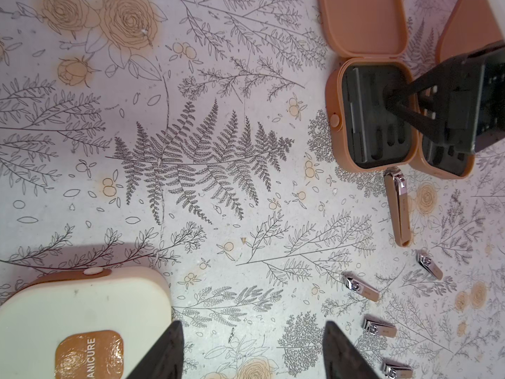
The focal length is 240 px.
If the longer brown-handled clipper were shoved to the right across the picture, would it head toward the middle or the edge? the edge
To get rid of the longer brown-handled clipper with a single half-width crop, which side should I cut away, left or right? right
